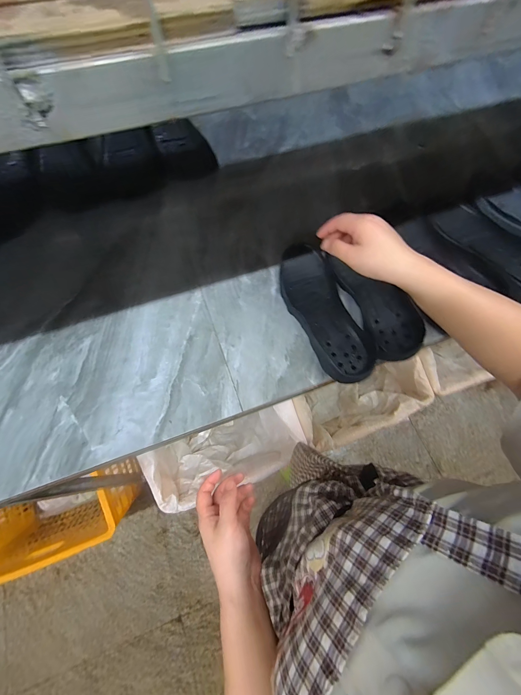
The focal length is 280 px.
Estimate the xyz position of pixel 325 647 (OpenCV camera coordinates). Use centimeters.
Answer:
(4.4, 20.3, 19.1)

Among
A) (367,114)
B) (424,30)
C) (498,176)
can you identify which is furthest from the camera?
(367,114)

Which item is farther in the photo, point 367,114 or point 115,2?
point 367,114

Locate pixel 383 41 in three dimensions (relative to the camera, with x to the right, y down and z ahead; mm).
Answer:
(72, -179, 165)

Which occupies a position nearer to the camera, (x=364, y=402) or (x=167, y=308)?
(x=167, y=308)

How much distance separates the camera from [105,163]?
58.9 centimetres

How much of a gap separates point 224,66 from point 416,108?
89.7cm

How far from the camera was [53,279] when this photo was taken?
0.50 meters

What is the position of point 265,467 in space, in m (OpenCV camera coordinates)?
(0.015, 0.367, 0.866)

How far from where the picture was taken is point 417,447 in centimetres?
134.2

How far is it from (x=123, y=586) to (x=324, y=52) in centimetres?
162.0

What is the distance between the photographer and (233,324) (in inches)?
19.88

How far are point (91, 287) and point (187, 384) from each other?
0.842 ft

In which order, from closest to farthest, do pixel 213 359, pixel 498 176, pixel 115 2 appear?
pixel 115 2, pixel 213 359, pixel 498 176

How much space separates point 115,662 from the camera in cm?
105.3

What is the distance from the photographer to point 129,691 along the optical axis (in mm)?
1033

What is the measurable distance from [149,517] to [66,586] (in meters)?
0.39

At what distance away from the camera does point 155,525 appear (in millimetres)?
1208

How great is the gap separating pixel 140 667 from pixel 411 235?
1.67 metres

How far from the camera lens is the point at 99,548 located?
1.18 m

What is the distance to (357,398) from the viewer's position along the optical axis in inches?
42.80

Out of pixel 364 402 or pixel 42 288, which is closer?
pixel 42 288

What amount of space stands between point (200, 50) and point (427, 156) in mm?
740
